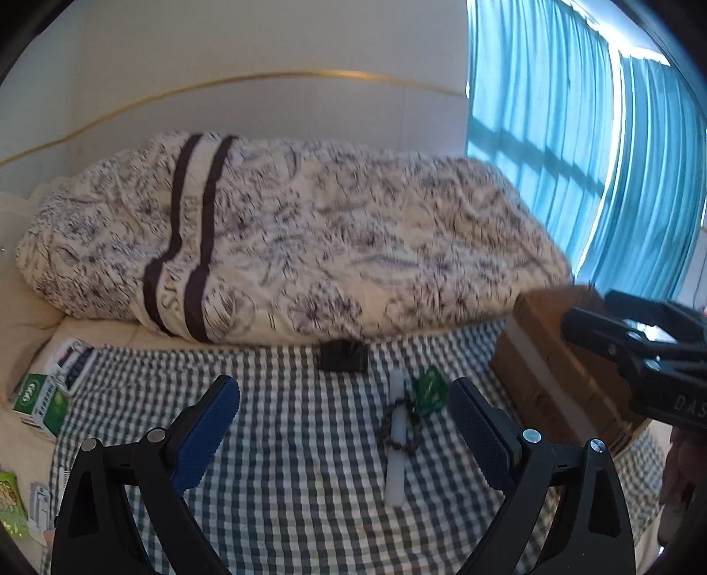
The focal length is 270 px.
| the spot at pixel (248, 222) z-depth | 58.9 centimetres |
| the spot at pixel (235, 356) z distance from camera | 41.5 centimetres |
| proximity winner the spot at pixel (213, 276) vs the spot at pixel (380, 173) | The spot at pixel (213, 276) |
